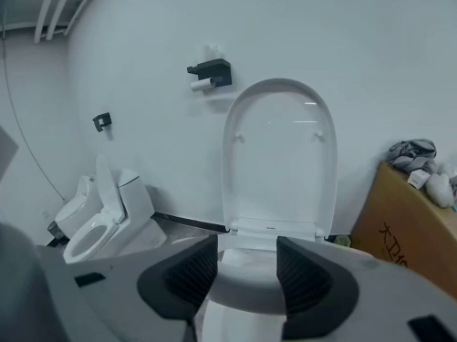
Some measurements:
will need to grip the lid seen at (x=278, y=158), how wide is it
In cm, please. About 37.1 cm.
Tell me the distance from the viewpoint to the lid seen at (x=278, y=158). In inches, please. The camera is 18.0 in from the lid seen at (x=278, y=158).
